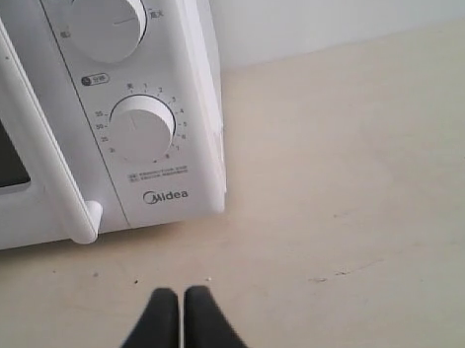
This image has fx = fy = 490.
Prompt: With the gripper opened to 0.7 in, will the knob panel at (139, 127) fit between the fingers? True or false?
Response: false

